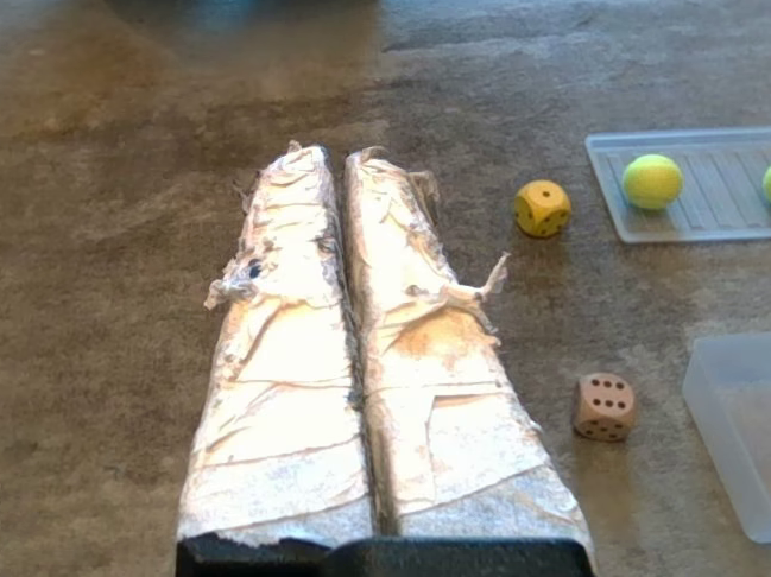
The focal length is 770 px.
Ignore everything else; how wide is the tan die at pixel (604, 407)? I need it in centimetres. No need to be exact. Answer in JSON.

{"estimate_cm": 6}

